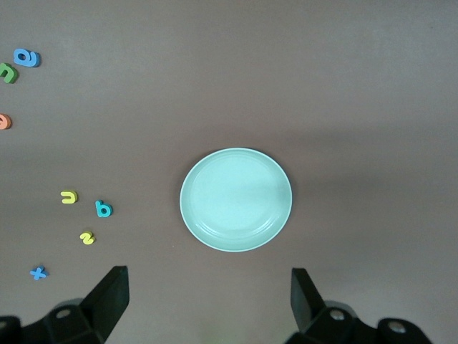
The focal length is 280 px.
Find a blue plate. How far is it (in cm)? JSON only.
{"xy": [236, 197], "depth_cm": 51.0}
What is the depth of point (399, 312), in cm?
61.3
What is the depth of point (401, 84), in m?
0.47
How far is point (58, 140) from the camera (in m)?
0.47
